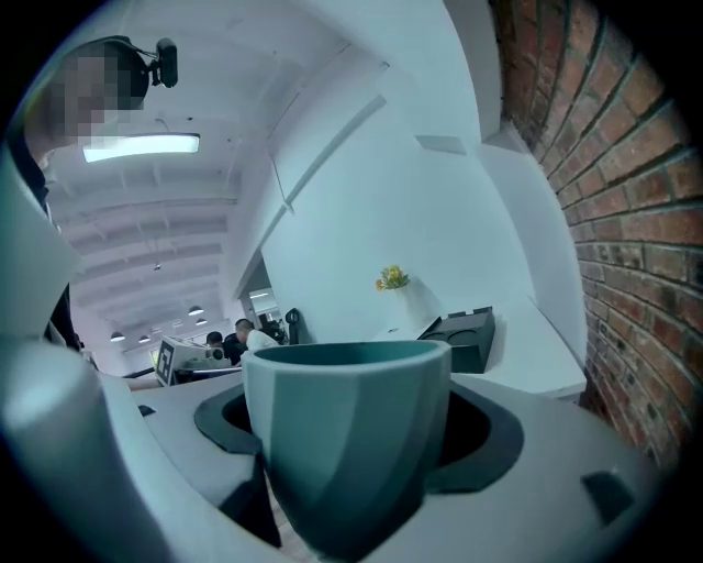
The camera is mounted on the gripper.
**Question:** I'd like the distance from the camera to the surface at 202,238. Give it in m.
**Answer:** The surface at 202,238 has a depth from the camera of 3.03 m.

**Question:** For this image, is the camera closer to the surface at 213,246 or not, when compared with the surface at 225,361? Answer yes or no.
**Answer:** No.

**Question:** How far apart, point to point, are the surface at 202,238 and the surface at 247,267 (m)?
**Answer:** A string stretched from the surface at 202,238 to the surface at 247,267 would measure 1.88 m.

